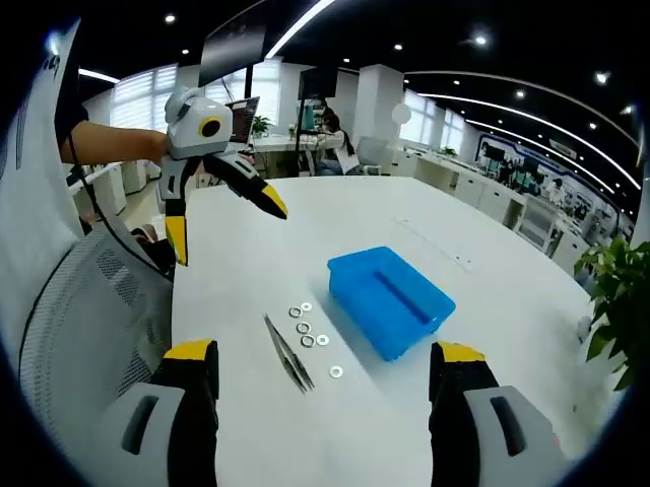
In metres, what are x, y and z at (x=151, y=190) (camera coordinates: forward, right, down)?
(2.780, -3.109, -1.035)

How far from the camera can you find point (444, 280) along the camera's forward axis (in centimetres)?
38.4

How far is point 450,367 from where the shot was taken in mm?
73

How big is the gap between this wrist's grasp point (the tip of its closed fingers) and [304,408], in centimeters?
12.0

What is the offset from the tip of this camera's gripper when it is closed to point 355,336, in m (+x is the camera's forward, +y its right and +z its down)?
(0.142, 0.035, 0.055)

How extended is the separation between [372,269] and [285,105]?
14.817ft

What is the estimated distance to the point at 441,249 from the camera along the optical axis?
1.609ft

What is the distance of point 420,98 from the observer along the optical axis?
165.98 inches

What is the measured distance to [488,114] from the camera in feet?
12.28

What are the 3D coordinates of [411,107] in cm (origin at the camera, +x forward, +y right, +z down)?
(424.5, 214.0, -356.1)

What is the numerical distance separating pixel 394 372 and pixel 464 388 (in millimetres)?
194

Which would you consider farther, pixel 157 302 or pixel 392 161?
pixel 392 161

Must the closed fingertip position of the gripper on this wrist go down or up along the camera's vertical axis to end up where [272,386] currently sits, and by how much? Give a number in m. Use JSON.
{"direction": "down", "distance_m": 0.089}

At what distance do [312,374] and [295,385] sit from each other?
0.93 inches

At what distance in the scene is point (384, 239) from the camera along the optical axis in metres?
0.50

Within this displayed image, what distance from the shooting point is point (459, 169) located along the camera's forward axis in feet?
7.90

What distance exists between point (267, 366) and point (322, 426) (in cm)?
9.4

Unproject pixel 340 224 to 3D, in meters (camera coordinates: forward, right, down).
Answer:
(0.537, 0.035, -0.059)

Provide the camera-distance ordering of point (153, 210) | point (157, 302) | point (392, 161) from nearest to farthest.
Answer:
point (157, 302) → point (153, 210) → point (392, 161)

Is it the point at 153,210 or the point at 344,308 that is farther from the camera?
the point at 153,210

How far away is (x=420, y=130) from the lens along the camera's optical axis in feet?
15.26

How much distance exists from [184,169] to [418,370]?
13.87 inches

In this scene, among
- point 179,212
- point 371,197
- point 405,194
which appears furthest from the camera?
point 405,194

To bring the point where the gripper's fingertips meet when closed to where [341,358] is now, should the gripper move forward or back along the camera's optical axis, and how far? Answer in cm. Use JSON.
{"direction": "forward", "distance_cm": 11.1}

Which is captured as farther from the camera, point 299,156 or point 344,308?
point 299,156

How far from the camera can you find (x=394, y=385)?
0.21 meters

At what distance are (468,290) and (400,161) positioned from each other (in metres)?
3.46
